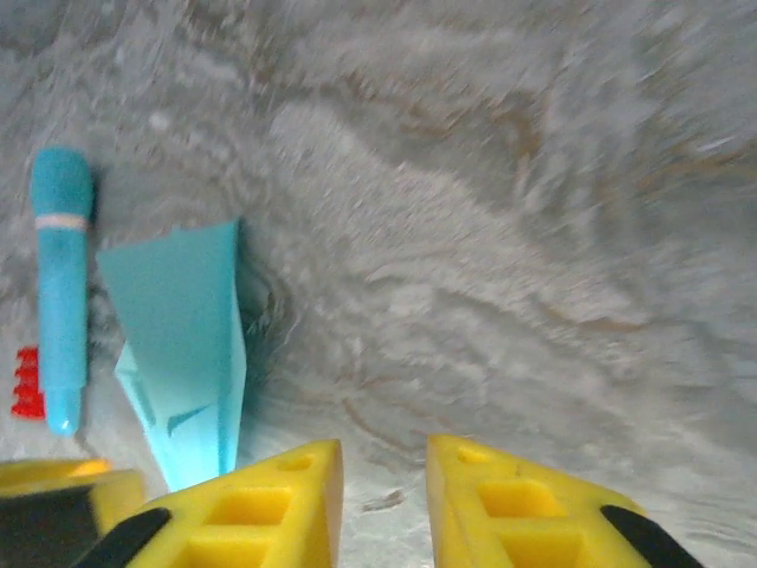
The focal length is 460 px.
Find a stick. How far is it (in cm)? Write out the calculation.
Location: (59, 296)
Edge pixels: (61, 148), (61, 434)
Apparent span = 434 - 148 = 286 px
Actual span: about 23.3 cm
Depth = focal length * actual span / apparent span = 460 * 23.3 / 286 = 37.5 cm
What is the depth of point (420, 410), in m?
0.203
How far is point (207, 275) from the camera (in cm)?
27.4
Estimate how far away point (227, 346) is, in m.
0.266
